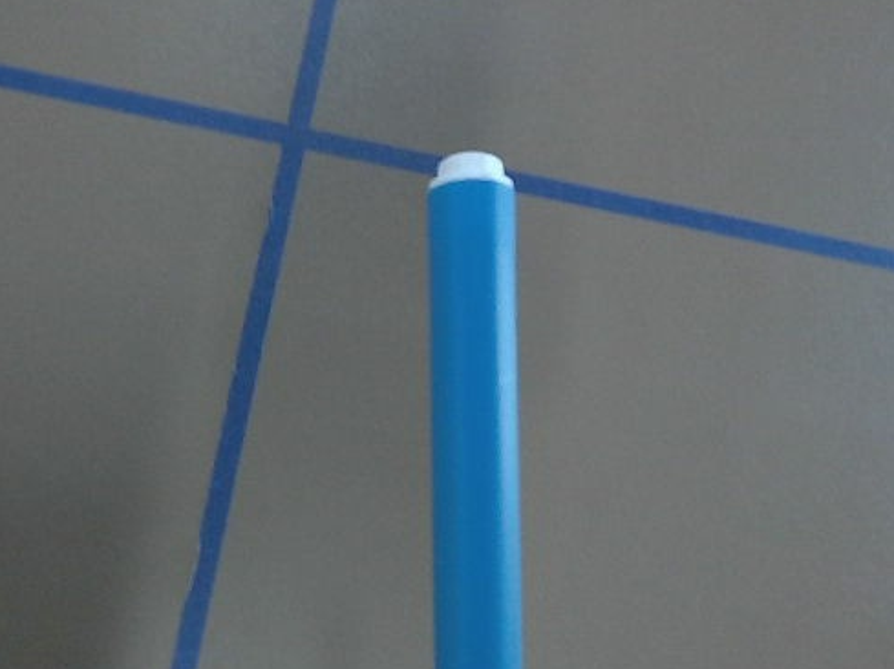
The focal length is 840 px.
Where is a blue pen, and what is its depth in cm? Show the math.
Pixel: (476, 450)
Edges: (433, 466), (517, 465)
Span in pixels = sqrt((517 - 433)**2 + (466 - 465)**2) = 84 px
Actual span ~ 1.4 cm
Depth = focal length * actual span / span in pixels = 840 * 1.4 / 84 = 14.0 cm
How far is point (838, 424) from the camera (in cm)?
40.3
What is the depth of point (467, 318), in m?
0.141
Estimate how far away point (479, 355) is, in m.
0.140
